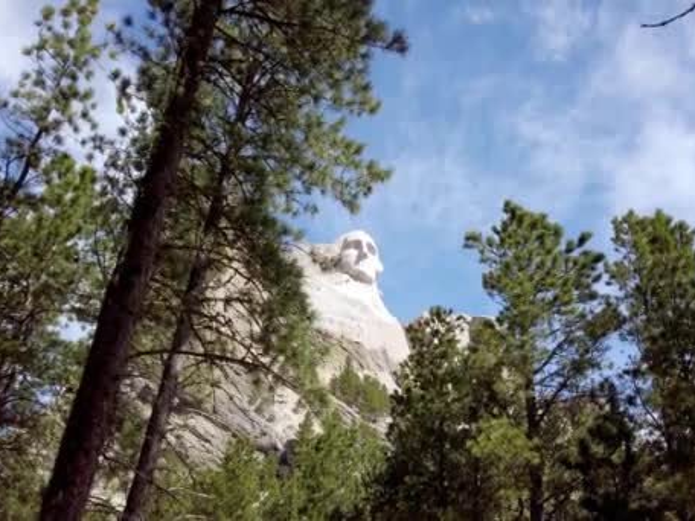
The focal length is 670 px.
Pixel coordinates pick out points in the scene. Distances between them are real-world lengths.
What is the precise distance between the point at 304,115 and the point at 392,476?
1178cm

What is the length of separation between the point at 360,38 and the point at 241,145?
1.66 meters

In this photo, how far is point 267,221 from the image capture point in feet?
22.5

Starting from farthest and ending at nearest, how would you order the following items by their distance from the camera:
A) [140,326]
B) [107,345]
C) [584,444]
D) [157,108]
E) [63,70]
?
[584,444] → [63,70] → [140,326] → [157,108] → [107,345]

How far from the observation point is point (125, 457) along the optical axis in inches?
421

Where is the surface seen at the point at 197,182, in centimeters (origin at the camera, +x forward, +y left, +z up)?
(814, 181, 94)

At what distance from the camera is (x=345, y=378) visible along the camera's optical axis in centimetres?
5904

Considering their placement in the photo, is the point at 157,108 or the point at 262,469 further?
the point at 262,469

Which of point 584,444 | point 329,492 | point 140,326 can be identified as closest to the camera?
point 140,326

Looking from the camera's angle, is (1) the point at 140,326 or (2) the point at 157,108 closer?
(2) the point at 157,108

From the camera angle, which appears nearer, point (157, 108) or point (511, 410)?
point (157, 108)

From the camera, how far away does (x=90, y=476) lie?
15.1 feet

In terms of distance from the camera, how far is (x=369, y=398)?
62.0 m

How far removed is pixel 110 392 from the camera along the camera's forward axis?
4876 millimetres

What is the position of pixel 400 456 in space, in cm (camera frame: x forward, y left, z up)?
(1639, -128, -477)

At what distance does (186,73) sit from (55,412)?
30.2 feet

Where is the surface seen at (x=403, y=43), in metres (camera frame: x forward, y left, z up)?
(6.49, -0.54, 2.10)

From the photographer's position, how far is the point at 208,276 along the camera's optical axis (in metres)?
8.92

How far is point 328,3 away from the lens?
20.9 feet

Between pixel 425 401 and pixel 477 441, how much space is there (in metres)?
2.79

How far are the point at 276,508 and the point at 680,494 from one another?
12801mm

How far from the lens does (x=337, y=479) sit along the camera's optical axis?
22.9m

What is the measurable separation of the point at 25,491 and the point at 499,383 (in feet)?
31.5
